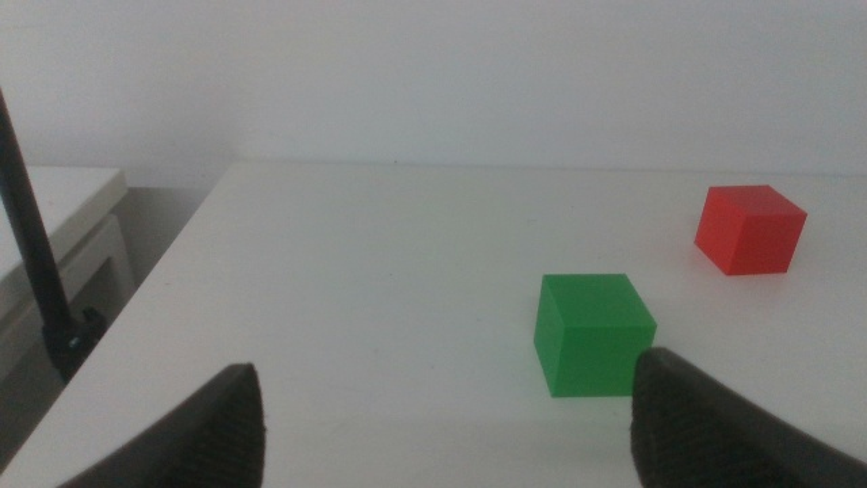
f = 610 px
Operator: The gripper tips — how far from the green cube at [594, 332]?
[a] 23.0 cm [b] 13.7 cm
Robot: a
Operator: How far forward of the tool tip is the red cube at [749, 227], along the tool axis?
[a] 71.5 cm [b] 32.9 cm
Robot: b
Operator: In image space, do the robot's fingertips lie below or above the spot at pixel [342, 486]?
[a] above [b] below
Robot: a
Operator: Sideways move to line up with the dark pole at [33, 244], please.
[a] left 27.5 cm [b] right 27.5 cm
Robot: a
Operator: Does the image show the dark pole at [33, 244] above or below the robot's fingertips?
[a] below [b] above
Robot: b
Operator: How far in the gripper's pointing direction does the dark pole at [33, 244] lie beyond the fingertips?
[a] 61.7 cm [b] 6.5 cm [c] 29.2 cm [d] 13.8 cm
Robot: c
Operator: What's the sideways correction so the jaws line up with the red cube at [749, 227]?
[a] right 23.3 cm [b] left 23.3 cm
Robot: a
